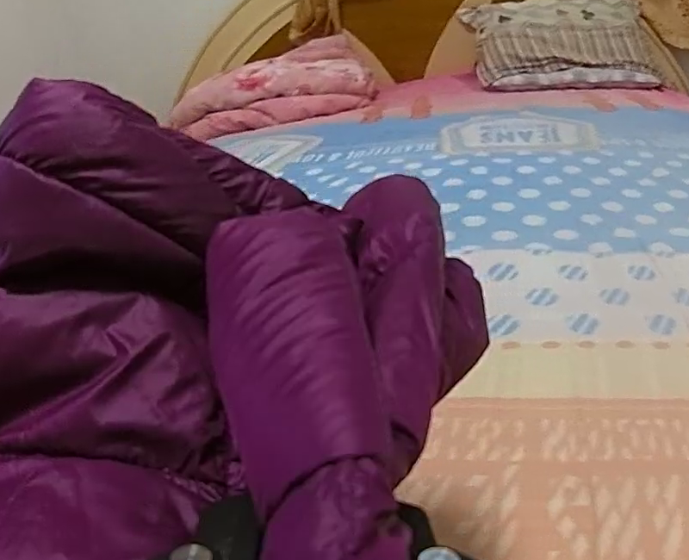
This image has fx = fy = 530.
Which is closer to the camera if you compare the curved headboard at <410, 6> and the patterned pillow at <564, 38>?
the patterned pillow

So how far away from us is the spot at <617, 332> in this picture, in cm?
39.1 cm

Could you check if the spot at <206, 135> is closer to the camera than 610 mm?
no

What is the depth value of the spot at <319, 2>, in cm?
165.2 cm

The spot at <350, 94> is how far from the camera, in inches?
56.4 in

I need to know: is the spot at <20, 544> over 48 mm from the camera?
yes

